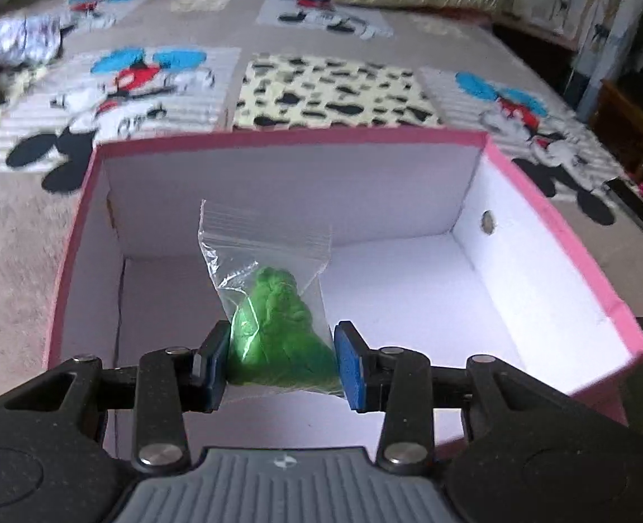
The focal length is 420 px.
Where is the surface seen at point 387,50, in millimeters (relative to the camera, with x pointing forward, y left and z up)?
(684, -128, 379)

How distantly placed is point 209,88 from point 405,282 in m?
0.360

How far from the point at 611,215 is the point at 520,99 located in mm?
302

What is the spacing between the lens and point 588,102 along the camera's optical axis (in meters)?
1.342

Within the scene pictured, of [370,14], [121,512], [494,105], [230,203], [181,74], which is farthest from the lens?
[370,14]

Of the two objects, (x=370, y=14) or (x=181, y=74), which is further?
(x=370, y=14)

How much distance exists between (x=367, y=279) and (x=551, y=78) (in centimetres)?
159.4

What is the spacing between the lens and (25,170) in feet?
1.138

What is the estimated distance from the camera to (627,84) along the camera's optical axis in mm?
1249

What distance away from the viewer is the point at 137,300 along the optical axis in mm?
271

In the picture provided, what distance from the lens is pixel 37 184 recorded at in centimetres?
33.5

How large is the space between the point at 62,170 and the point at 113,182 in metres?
0.170

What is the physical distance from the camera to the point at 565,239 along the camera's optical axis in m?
0.224

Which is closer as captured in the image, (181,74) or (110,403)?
(110,403)

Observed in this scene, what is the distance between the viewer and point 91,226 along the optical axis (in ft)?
0.674

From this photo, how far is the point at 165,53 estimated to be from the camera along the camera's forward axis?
1.852ft

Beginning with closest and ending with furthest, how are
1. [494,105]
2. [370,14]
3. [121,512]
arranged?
[121,512] → [494,105] → [370,14]

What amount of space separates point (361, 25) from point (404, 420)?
34.72 inches

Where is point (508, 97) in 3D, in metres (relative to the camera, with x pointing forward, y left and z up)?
(0.627, -0.327, 0.273)

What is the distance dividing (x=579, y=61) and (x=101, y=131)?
1.713m

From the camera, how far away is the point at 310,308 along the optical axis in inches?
5.60

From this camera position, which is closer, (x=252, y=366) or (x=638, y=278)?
(x=252, y=366)

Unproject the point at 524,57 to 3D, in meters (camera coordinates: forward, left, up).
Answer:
(1.330, -0.801, 0.756)
